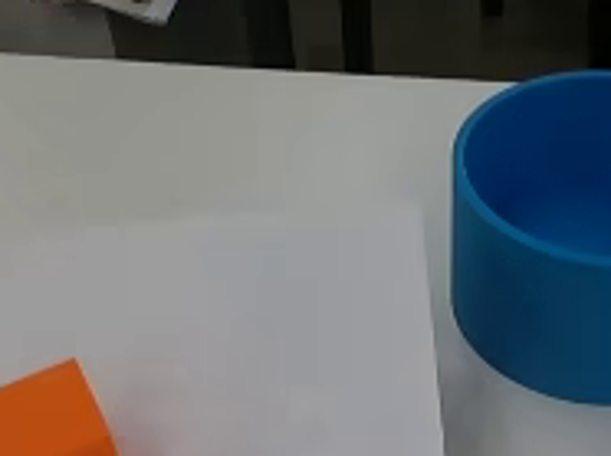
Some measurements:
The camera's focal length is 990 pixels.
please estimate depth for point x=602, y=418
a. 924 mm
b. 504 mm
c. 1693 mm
b
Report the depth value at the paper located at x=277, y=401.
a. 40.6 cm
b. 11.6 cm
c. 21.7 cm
a
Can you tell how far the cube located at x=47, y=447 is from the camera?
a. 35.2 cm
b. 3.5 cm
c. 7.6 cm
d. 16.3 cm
a
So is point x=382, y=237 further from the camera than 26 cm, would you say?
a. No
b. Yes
b
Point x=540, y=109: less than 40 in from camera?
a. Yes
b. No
a
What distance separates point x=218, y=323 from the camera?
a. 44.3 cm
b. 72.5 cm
a
